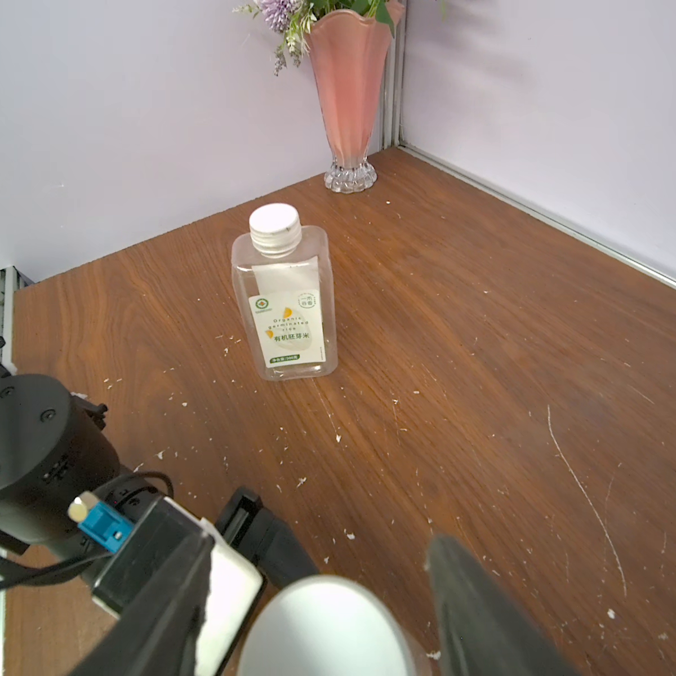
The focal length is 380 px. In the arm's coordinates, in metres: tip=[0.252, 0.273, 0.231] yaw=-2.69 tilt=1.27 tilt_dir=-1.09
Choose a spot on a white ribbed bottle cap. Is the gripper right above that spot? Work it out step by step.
White ribbed bottle cap: at (275, 219)
Where the gripper would land: (305, 557)
Gap right in the image: about -0.028 m
Gap up in the image: about 0.246 m
Image right, in the arm's axes = (cos(yaw), sin(yaw)) = (cos(-2.69), sin(-2.69)) = (-0.900, -0.436)
Image up, in the arm's axes = (-sin(yaw), cos(yaw)) = (0.436, -0.900)
Move = gap right * image right + gap up * image up = -0.028 * (-0.900, -0.436) + 0.246 * (0.436, -0.900) = (0.132, -0.209) m
Goal = tip + move = (0.252, 0.273) + (0.132, -0.209) = (0.384, 0.064) m
Distance to move = sqrt(0.132^2 + (-0.209)^2) = 0.247 m
Lined up (within 0.02 m)? 0.247 >= 0.02, so no
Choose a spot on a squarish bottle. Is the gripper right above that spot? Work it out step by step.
Squarish bottle: at (282, 275)
Where the gripper would land: (305, 557)
Gap right in the image: about -0.025 m
Gap up in the image: about 0.220 m
Image right, in the arm's axes = (cos(yaw), sin(yaw)) = (cos(-2.69), sin(-2.69)) = (-0.900, -0.436)
Image up, in the arm's axes = (-sin(yaw), cos(yaw)) = (0.436, -0.900)
Move = gap right * image right + gap up * image up = -0.025 * (-0.900, -0.436) + 0.220 * (0.436, -0.900) = (0.118, -0.187) m
Goal = tip + move = (0.252, 0.273) + (0.118, -0.187) = (0.370, 0.086) m
Distance to move = sqrt(0.118^2 + (-0.187)^2) = 0.221 m
Lined up (within 0.02 m)? 0.221 >= 0.02, so no
